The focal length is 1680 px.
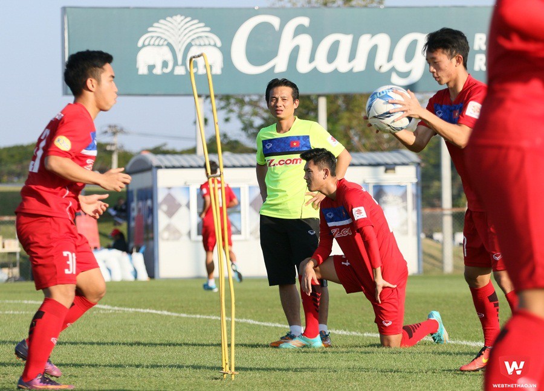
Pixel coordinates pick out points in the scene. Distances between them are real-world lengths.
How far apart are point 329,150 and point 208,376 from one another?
476cm

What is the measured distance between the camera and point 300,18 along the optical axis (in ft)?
171

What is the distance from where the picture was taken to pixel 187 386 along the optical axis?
9727 mm

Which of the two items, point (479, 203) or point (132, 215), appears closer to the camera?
point (479, 203)

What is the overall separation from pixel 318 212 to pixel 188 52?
117 feet

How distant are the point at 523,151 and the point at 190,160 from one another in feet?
139

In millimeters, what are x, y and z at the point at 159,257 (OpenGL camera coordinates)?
(-3097, -1719, -46187)

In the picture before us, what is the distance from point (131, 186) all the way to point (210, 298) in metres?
25.0

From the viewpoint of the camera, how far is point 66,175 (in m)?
9.52

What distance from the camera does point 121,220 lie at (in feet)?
223

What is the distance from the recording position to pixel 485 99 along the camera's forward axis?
17.5 feet

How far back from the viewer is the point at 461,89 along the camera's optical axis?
11.2 meters

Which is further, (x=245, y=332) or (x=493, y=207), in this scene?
(x=245, y=332)

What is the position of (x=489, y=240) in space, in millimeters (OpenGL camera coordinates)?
(1415, -292, -10914)

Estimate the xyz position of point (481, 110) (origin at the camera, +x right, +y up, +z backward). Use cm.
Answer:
(67, 27, -534)

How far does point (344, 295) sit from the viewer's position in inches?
1145

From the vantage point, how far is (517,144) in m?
4.98

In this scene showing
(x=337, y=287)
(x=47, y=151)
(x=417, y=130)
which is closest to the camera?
(x=47, y=151)

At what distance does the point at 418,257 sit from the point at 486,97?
4273 centimetres

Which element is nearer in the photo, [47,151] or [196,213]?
[47,151]

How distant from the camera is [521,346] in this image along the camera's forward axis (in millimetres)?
4945

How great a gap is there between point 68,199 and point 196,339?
5.82 m

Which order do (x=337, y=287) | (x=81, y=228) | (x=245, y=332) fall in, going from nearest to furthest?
(x=245, y=332), (x=337, y=287), (x=81, y=228)
